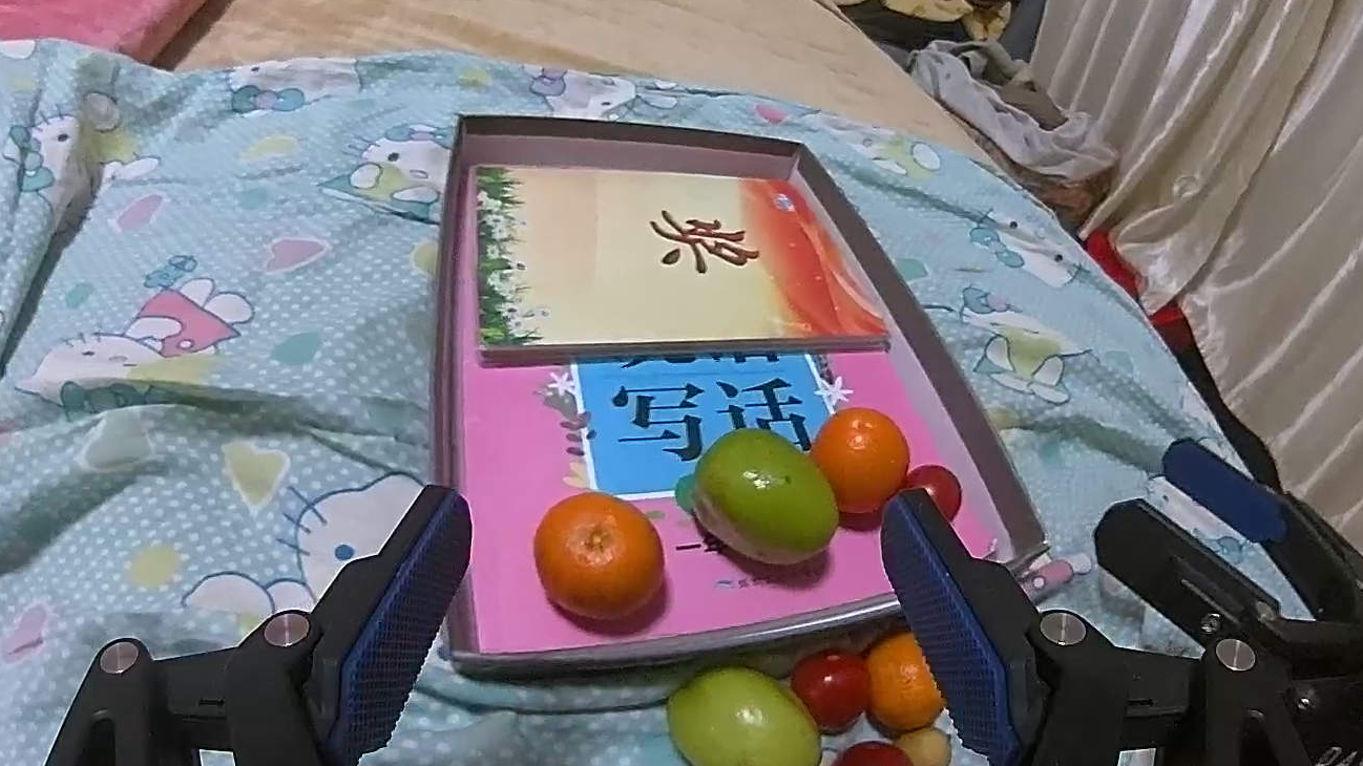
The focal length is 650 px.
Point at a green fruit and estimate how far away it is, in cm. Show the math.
Pixel: (770, 494)
Opposite edges: (722, 545), (808, 455)
Size in pixels = √((808 - 722)² + (545 - 455)²) = 124 px
Actual size ≈ 4.3 cm
Depth = focal length × actual size / size in pixels = 650 × 4.3 / 124 = 22.5 cm
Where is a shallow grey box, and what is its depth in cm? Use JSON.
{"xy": [959, 384], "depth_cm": 28.4}
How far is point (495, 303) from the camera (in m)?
0.277
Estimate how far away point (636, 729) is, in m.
0.176
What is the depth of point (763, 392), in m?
0.289
